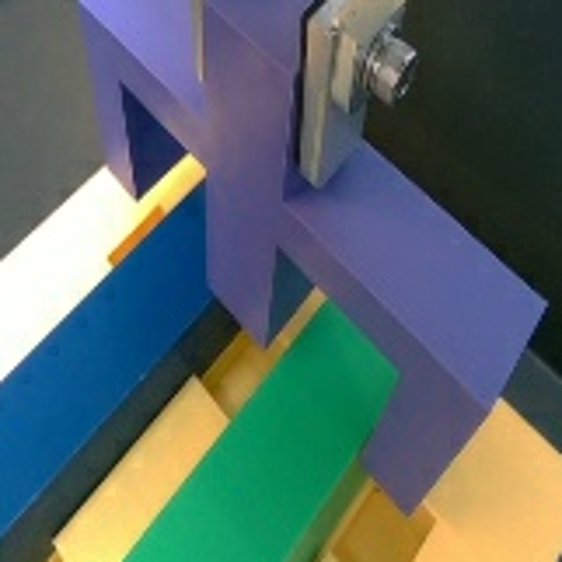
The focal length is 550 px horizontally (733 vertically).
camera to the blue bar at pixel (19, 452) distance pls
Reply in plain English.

Roughly 7.3 inches from the viewpoint.

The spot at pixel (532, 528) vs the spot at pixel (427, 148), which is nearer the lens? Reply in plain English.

The spot at pixel (532, 528) is closest.

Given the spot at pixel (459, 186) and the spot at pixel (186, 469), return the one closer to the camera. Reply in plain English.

Going with the spot at pixel (186, 469).

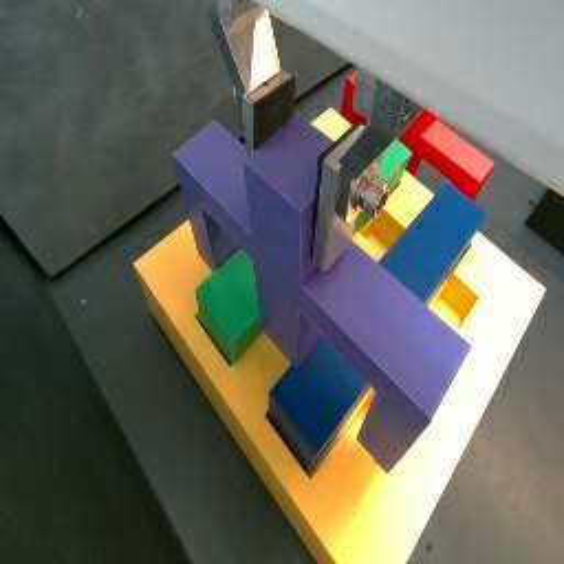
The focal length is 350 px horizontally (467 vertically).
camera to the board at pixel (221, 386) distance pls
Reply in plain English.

Roughly 8.8 inches from the viewpoint.

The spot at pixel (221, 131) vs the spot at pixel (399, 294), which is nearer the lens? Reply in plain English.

The spot at pixel (399, 294) is closest.

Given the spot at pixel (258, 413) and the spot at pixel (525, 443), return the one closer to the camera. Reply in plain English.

Going with the spot at pixel (258, 413).

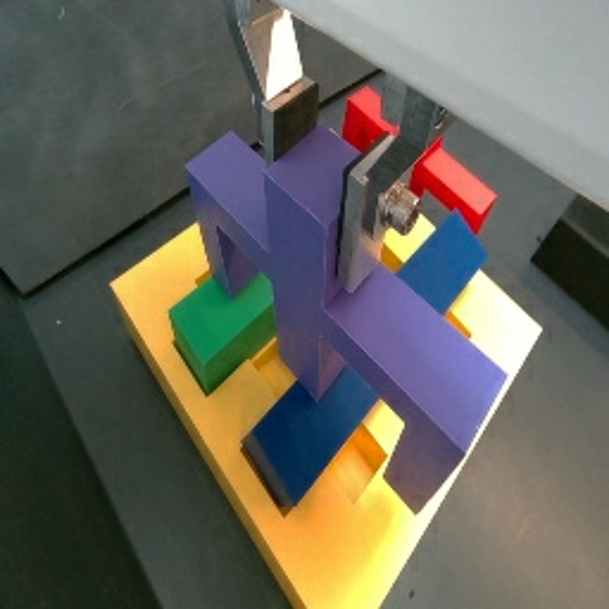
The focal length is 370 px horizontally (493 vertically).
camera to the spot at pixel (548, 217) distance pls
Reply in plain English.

Roughly 16.6 inches from the viewpoint.

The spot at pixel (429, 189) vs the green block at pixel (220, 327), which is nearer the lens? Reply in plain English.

The green block at pixel (220, 327) is closest.

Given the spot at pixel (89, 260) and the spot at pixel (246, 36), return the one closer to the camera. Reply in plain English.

Going with the spot at pixel (246, 36).

